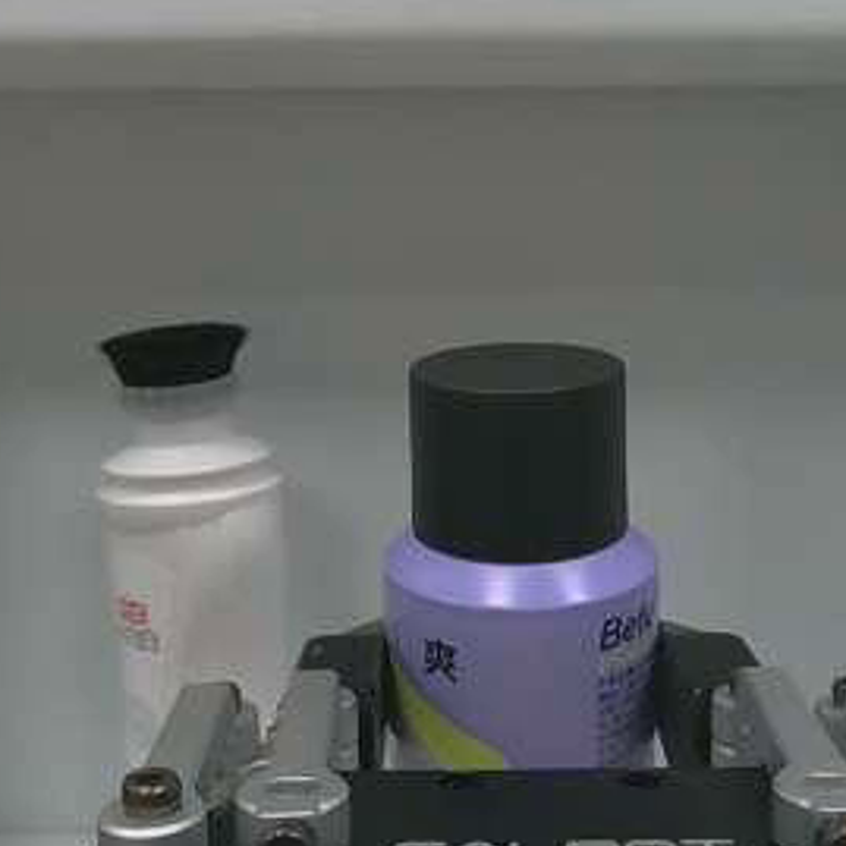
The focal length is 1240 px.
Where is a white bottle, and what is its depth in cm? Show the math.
Position in the image: (190, 495)
Opposite edges: (106, 550), (282, 533)
Size in pixels = sqrt((282 - 106)^2 + (550 - 533)^2) = 177 px
Actual size ≈ 3.8 cm
Depth = focal length * actual size / size in pixels = 1240 * 3.8 / 177 = 26.6 cm
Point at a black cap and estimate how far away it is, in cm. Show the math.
Position in the image: (171, 353)
Opposite edges: (113, 362), (238, 349)
Size in pixels = sqrt((238 - 113)^2 + (362 - 349)^2) = 126 px
Actual size ≈ 2.7 cm
Depth = focal length * actual size / size in pixels = 1240 * 2.7 / 126 = 26.6 cm
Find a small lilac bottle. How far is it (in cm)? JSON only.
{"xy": [520, 583], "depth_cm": 18.0}
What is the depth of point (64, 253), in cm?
33.7
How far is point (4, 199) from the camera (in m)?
0.335
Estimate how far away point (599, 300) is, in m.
0.340
